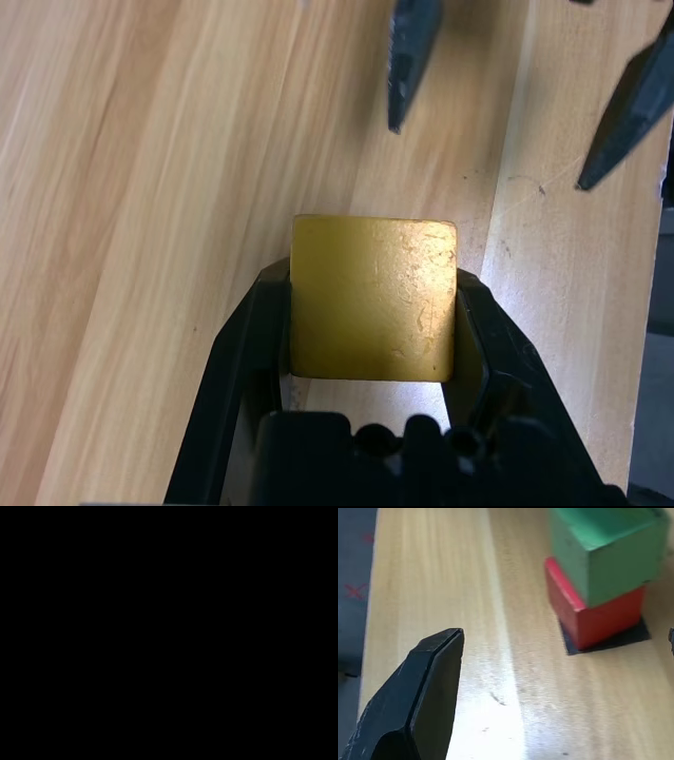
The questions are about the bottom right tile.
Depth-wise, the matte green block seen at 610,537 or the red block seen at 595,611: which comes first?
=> The matte green block.
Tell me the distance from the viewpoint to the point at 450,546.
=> 26.7 cm.
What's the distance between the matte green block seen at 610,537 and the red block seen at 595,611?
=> 4.4 cm.
